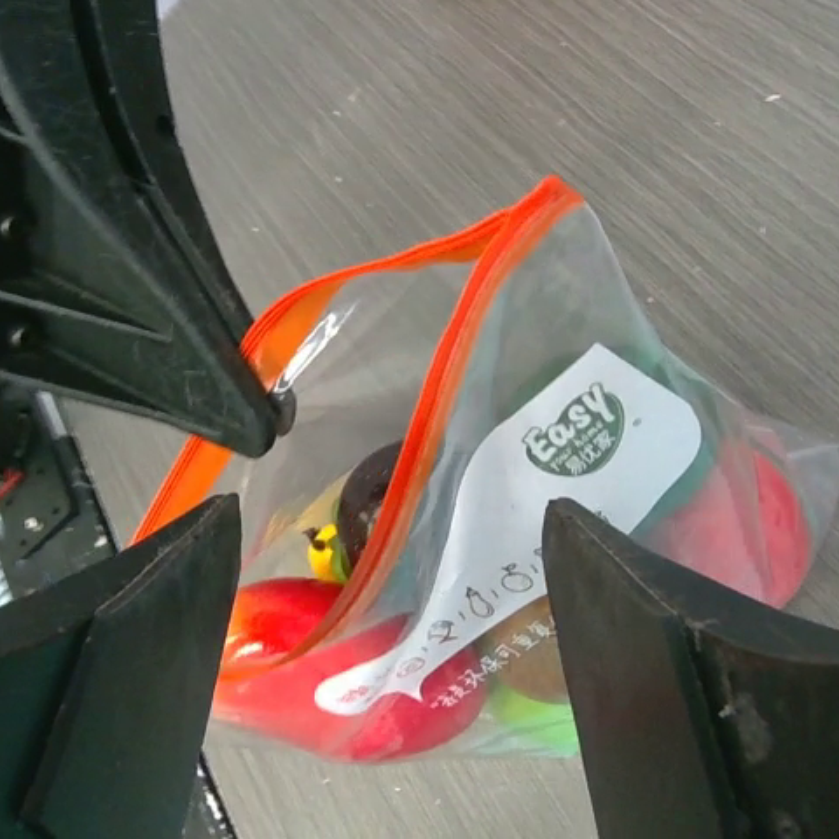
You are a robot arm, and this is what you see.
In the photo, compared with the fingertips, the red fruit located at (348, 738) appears lower.
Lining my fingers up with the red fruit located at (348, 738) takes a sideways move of 0.014 m left.
